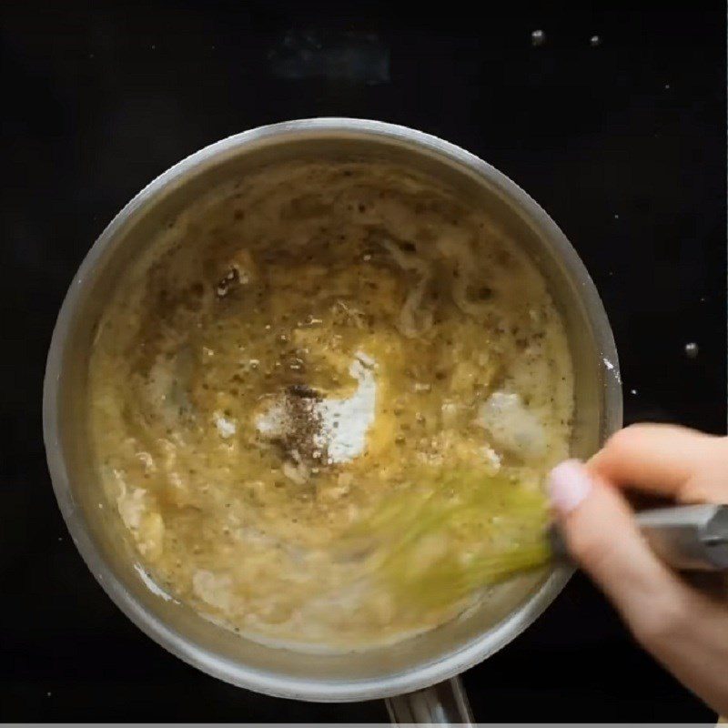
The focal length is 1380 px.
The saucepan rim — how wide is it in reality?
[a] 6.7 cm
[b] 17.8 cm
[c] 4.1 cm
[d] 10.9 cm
b
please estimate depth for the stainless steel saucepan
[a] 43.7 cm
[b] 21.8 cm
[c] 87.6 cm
a
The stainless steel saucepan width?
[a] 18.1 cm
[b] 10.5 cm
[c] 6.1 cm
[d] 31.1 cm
a
